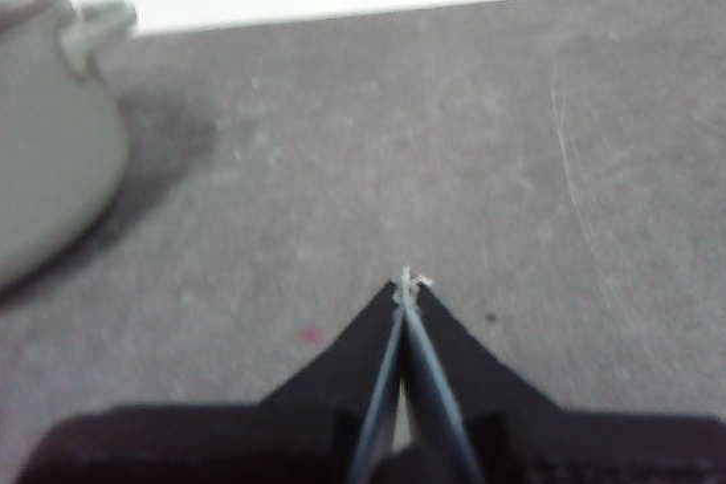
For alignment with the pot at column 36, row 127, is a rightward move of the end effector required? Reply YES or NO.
NO

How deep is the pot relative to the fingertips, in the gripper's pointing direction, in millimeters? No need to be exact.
188

